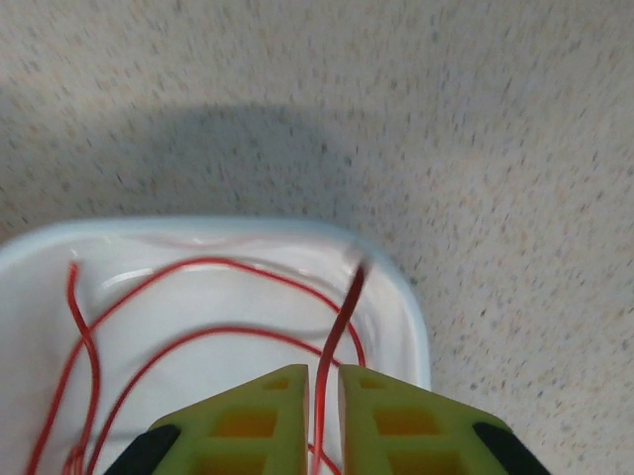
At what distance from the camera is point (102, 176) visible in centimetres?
18.8

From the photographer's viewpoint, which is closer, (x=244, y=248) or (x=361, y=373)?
(x=361, y=373)

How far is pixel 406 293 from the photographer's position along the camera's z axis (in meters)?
0.140

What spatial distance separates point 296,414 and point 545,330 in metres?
0.202

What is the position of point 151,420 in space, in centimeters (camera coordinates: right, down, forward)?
(-7.9, 8.4, 18.1)

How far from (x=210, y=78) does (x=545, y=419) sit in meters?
0.260

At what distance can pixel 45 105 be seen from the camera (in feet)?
0.611

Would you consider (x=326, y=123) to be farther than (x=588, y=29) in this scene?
No

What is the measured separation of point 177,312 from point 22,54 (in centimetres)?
14.6

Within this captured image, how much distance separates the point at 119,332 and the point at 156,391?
33mm

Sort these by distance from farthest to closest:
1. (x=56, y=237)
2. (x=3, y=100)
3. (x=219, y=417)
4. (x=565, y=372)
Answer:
(x=565, y=372) → (x=3, y=100) → (x=56, y=237) → (x=219, y=417)

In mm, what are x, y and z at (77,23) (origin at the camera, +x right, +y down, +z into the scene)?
(-120, -109, 191)

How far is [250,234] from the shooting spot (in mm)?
138

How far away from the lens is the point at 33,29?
0.616ft

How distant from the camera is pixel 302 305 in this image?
7.60 inches

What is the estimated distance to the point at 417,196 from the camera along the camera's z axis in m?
0.212

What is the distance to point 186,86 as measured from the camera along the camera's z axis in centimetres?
19.7

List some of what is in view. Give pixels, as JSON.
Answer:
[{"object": "red cable", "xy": [341, 307]}]
